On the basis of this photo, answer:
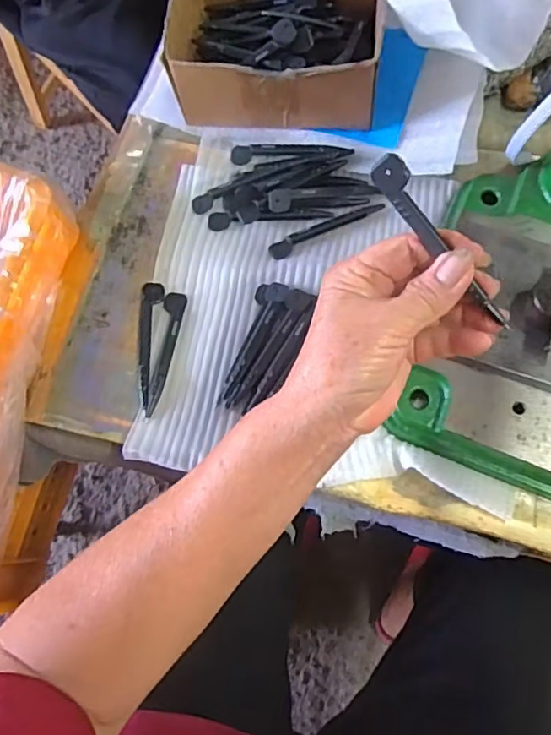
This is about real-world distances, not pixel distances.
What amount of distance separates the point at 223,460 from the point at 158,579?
0.062 metres

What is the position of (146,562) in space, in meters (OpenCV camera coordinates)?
(-0.061, 0.091, 0.278)

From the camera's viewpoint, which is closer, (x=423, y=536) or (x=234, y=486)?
(x=234, y=486)

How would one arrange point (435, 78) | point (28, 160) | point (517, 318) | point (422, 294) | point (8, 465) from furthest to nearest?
point (28, 160), point (435, 78), point (8, 465), point (517, 318), point (422, 294)

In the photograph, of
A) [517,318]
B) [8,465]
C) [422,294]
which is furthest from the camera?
[8,465]

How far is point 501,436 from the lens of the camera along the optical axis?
0.369 m

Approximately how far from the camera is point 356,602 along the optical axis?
858 millimetres

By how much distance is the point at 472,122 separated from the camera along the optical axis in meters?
0.446

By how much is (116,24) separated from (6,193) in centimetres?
31.5

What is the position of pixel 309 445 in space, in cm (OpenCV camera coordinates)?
(1.6, 3.8, 28.1)

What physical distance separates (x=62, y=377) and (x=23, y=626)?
0.640ft

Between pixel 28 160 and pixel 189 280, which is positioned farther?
pixel 28 160

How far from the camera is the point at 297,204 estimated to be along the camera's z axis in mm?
456

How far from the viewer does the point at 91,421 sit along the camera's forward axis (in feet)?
1.378

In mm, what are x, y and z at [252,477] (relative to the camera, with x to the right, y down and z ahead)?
(-11, 53, 281)

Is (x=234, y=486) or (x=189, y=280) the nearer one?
(x=234, y=486)

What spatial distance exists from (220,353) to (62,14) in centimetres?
49.3

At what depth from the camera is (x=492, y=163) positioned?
47.7 centimetres

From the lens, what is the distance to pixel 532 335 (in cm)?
37.1

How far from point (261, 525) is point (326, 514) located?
127mm

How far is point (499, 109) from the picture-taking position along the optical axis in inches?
19.11

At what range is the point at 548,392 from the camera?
0.373m

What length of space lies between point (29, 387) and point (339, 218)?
0.879 feet
